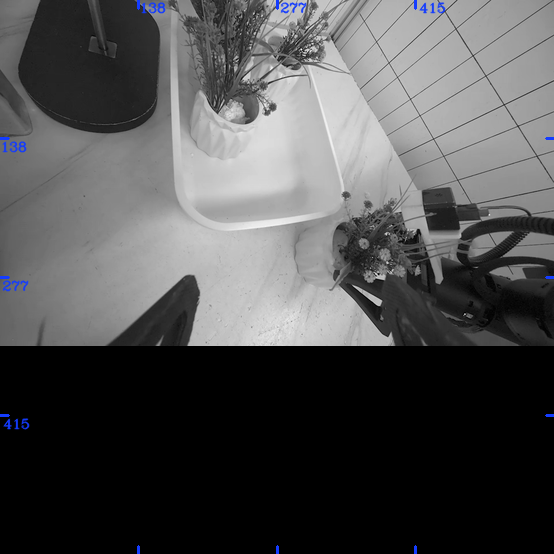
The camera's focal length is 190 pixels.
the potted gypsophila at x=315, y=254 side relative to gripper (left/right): right
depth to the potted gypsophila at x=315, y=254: 10.9 inches
